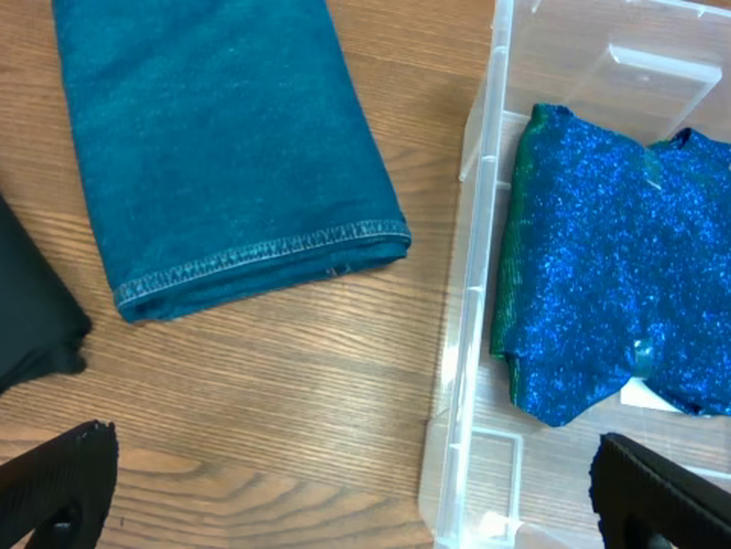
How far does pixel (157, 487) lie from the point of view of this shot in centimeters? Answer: About 34 centimetres
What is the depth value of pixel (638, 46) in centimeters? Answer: About 37 centimetres
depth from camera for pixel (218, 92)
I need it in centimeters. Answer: About 37 centimetres
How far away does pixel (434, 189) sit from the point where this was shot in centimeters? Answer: About 43 centimetres
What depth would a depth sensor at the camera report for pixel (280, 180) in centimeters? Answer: About 35 centimetres
